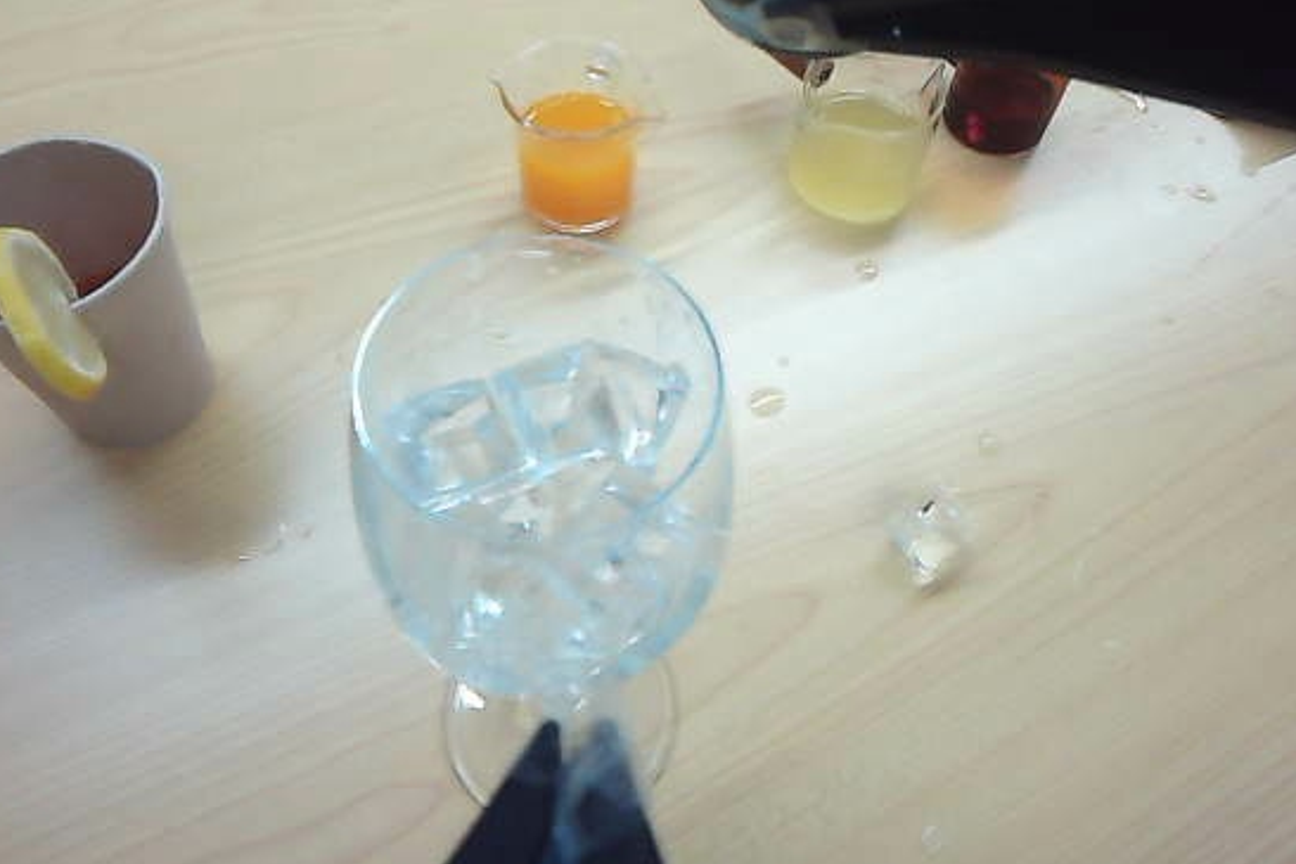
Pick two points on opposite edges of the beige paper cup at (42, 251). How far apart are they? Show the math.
Real span ≈ 10.4 cm
Opposite edges: (16, 148), (91, 441)
Span in pixels = √((91 − 16)² + (441 − 148)²) = 302 px
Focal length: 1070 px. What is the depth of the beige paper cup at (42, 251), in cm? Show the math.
Depth = focal length × real span ÷ span in pixels = 1070 × 10.4 ÷ 302 = 36.8 cm
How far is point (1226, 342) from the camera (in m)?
0.457
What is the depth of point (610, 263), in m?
0.459
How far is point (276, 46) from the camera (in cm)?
52.4
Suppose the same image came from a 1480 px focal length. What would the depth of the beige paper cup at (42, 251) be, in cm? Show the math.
Depth = focal length × real span ÷ span in pixels = 1480 × 10.4 ÷ 302 = 51.0 cm
